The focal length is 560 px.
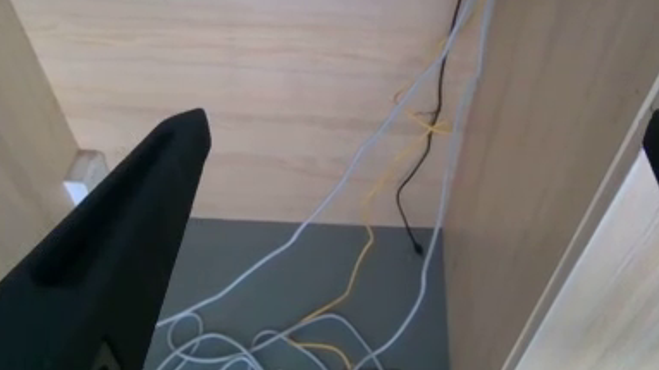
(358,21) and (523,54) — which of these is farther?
(358,21)

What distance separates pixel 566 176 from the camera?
510 mm

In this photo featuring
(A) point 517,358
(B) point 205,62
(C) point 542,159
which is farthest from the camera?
(B) point 205,62

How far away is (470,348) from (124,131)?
73.3cm

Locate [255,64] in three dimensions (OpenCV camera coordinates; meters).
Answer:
(-0.120, -0.199, 0.976)

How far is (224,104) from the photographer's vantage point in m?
1.052

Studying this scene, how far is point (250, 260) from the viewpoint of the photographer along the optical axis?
1.236 m

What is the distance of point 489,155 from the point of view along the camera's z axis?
0.820m

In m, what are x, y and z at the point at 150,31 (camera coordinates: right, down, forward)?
(-0.281, -0.244, 0.949)

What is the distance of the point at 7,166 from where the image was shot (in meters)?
0.953

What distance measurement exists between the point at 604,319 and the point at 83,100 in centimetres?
92.3

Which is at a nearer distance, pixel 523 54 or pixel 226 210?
pixel 523 54

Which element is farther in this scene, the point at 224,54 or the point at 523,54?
the point at 224,54

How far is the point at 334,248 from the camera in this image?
4.067 ft

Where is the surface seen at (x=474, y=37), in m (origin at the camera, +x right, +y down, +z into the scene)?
(0.224, -0.227, 0.869)

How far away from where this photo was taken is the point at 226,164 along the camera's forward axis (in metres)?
1.172

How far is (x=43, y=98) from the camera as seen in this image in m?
1.037

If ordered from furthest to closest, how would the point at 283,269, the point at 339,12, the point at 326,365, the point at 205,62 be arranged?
the point at 283,269, the point at 326,365, the point at 205,62, the point at 339,12

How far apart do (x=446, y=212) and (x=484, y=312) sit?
0.383m

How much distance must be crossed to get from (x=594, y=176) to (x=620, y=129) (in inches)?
2.20

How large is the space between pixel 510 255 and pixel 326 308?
540mm

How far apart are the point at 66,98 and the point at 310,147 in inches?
17.27

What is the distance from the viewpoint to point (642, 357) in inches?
23.88
